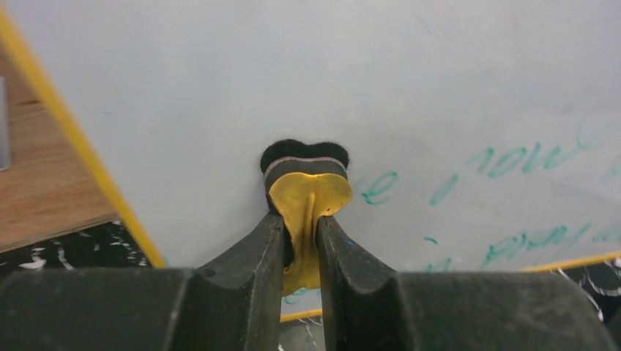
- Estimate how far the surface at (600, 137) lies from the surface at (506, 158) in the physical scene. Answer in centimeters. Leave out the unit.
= 5
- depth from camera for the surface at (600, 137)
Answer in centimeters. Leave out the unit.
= 15
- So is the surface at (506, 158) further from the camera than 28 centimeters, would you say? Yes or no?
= no
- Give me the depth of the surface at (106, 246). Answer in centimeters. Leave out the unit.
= 23
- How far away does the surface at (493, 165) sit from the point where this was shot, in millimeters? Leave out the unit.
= 154
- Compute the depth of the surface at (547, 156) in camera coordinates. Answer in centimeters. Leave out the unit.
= 15
